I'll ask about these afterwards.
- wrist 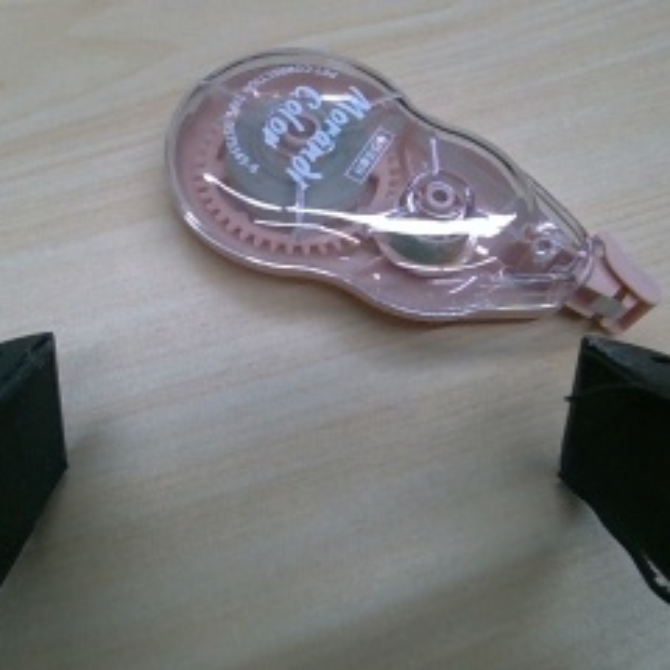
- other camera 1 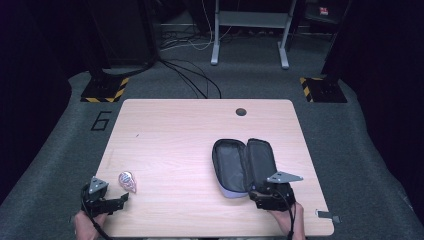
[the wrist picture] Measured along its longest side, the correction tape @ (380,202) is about 9.3 cm.
